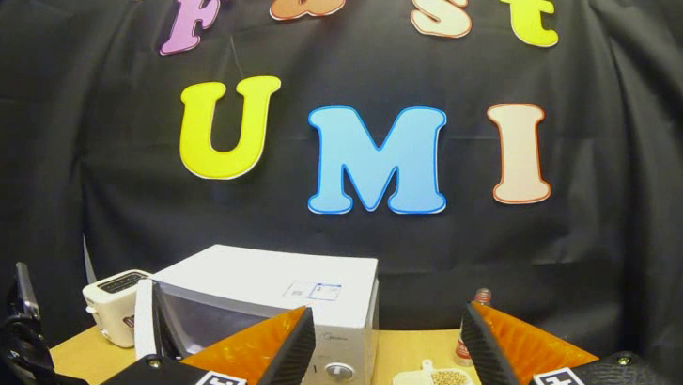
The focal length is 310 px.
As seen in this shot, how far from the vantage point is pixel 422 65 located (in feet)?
2.29

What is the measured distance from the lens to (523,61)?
0.65m

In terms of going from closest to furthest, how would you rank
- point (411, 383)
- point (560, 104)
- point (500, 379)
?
point (500, 379), point (411, 383), point (560, 104)

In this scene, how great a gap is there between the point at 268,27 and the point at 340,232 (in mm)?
669

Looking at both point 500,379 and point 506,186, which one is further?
point 506,186

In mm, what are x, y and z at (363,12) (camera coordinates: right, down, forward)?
(41, -568, 699)

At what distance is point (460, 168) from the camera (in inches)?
27.71

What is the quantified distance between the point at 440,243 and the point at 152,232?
828 mm

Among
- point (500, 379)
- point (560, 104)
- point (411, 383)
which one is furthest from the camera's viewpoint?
point (560, 104)

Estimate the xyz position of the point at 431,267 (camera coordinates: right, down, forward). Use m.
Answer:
(0.224, 0.219, 0.714)

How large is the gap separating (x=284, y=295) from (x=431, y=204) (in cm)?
44.1

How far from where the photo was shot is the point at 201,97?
2.381 feet

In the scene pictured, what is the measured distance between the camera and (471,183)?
70.0 centimetres

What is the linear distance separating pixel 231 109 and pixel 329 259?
49.6 centimetres

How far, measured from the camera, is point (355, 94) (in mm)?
722

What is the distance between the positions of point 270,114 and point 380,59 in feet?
1.08

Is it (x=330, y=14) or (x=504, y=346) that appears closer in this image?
(x=504, y=346)

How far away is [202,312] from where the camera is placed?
1.566ft

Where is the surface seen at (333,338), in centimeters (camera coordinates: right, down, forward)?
(-1.9, 23.3, 37.9)

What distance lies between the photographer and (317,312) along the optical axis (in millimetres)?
399

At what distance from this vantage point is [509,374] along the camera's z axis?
72 mm

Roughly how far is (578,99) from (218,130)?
100.6 cm

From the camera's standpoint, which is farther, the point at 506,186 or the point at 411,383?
the point at 506,186
